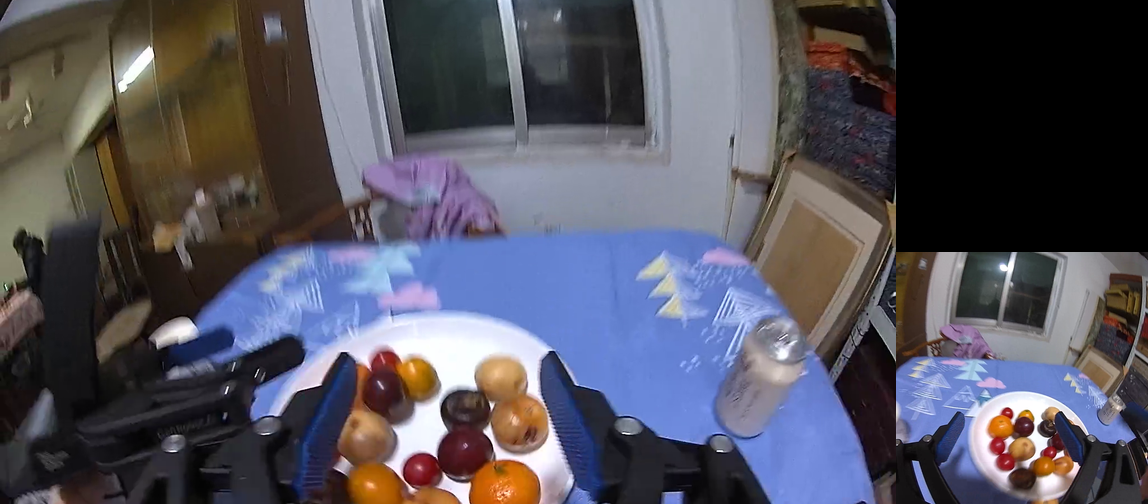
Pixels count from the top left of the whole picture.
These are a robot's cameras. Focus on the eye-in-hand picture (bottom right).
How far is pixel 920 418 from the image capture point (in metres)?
0.19

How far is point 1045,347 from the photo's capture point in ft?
4.55

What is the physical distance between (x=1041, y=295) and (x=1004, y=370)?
3.940 ft

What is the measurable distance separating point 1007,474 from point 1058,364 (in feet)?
4.99

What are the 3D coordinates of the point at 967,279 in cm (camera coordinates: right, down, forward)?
(-53.6, -105.6, 89.2)

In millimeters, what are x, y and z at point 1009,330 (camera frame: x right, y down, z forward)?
(-133, -509, 1242)

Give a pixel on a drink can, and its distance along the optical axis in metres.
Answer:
[1110, 411], 0.303 metres

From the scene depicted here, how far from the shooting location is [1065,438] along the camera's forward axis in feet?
0.29

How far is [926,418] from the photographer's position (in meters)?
0.20

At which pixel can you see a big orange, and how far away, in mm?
[1000,427], 198 mm

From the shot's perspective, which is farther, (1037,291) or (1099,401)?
(1037,291)

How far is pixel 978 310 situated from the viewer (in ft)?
3.68

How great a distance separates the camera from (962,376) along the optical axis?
1.179 feet

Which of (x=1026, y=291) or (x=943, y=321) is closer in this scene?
(x=943, y=321)

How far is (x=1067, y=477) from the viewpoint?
0.524 ft

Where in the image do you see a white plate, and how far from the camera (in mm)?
[1027,397], 309 mm

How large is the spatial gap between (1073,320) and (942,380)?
145.3 centimetres

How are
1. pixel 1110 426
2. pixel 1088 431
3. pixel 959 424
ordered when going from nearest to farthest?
pixel 959 424
pixel 1088 431
pixel 1110 426

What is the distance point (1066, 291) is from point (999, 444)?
1492mm

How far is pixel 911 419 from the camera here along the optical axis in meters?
0.18
